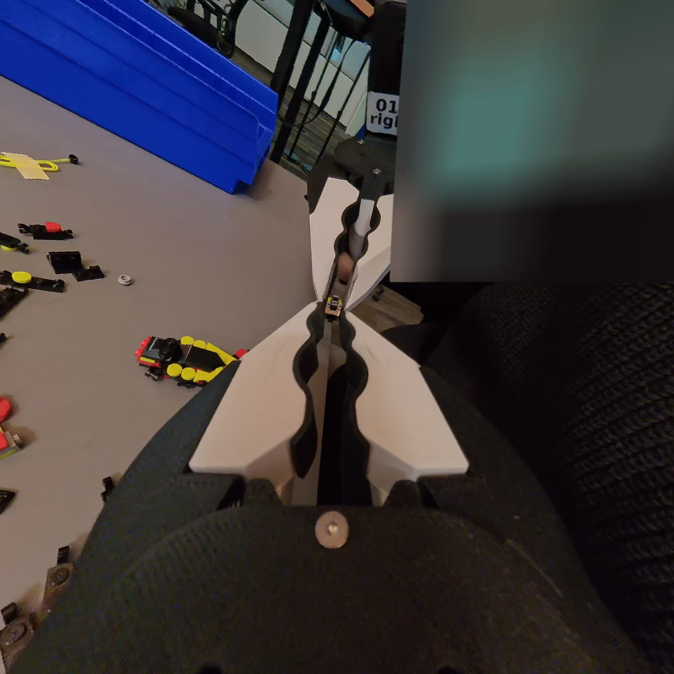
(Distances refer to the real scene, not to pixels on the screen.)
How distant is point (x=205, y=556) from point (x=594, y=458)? About 15.2cm.
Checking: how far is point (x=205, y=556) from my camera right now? The depth is 4.7cm.
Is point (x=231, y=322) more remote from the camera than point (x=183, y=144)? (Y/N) N
